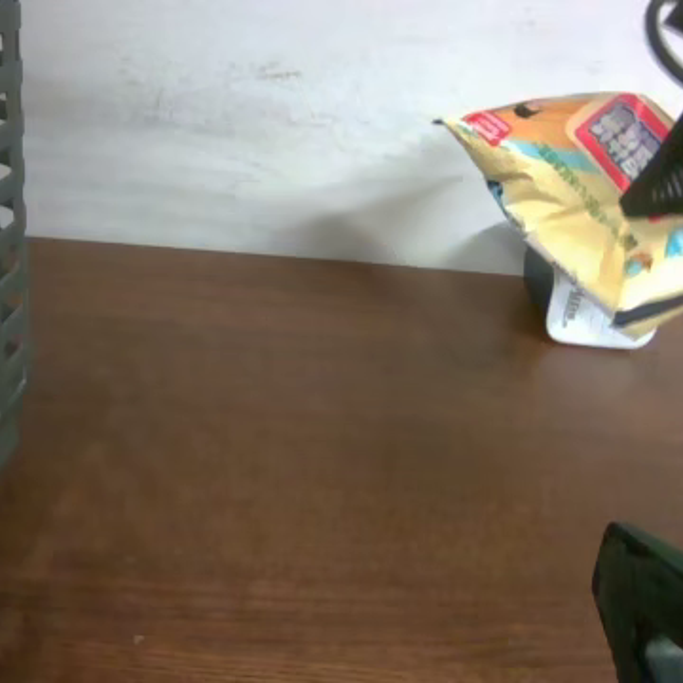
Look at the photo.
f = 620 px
How far is the fingertip position from the cream snack bag at pixel (x=564, y=150)? Use mm.
Answer:
391 millimetres
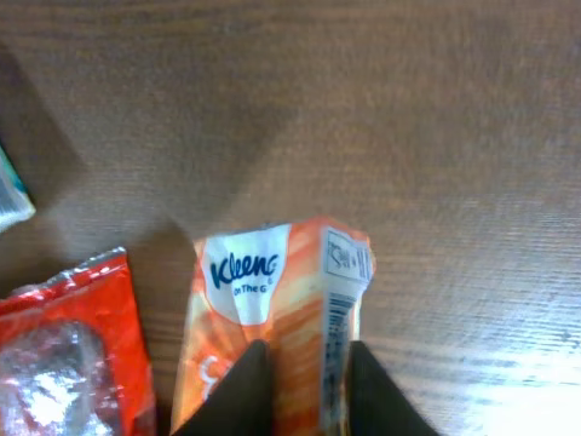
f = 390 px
How far is the fingertip position from the orange Kleenex tissue pack at pixel (x=282, y=276)? Use mm.
Answer:
25 millimetres
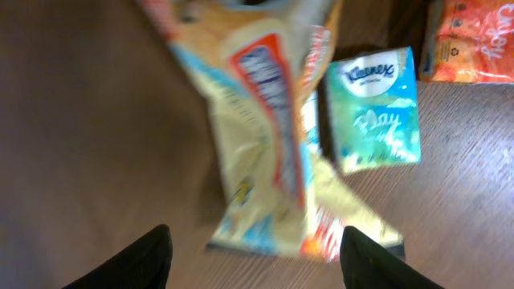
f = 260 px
How far is the fingertip position from the cream snack bag at pixel (x=258, y=47)? Use mm.
Answer:
98 millimetres
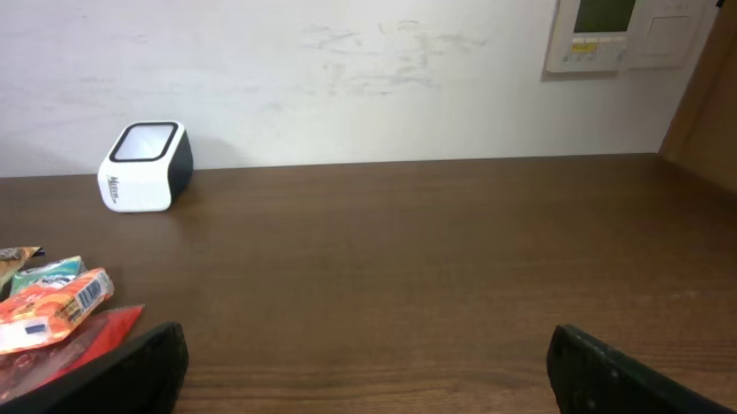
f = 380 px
How far is the fingertip position from the orange packet at pixel (x=42, y=314)? Use mm.
Answer:
264 millimetres
